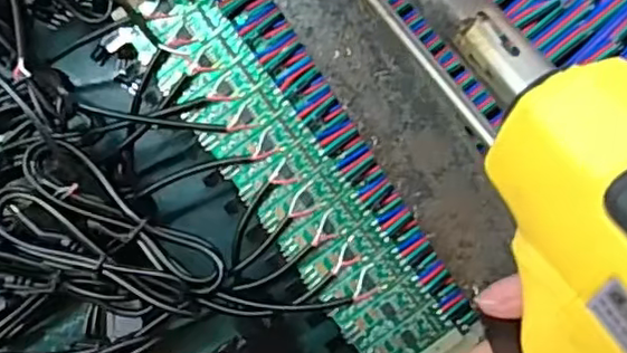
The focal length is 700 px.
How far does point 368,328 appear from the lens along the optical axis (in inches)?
9.68

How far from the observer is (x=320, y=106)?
0.24m

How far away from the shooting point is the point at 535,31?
0.23 m

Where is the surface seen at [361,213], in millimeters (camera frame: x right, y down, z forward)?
(17, 13, 245)

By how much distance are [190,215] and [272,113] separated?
2.40 inches

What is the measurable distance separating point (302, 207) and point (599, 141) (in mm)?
143

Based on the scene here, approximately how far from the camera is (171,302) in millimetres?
243

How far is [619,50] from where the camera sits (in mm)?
230

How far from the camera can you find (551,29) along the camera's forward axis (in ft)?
0.77

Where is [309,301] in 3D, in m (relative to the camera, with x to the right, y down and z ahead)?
(-0.001, 0.044, 0.246)

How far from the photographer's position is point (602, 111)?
0.12 m

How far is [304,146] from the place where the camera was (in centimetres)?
24.6

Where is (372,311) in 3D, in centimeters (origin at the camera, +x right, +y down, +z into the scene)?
(2.1, 4.7, 24.6)

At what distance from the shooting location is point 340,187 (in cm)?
24.5

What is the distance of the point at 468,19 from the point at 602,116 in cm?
3.6

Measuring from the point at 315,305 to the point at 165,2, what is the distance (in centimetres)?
11.8
